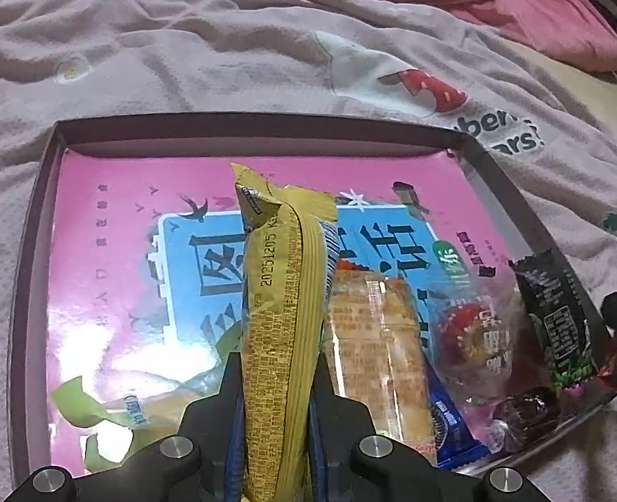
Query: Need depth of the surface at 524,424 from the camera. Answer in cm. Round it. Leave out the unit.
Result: 16
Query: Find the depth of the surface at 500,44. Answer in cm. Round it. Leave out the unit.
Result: 53
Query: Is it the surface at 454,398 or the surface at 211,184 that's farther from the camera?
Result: surface at 211,184
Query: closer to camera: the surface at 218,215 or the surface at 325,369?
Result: surface at 325,369
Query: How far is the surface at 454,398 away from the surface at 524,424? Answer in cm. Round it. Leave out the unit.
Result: 4
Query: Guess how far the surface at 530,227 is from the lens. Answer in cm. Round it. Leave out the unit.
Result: 27
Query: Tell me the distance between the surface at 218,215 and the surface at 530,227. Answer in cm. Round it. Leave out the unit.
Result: 21
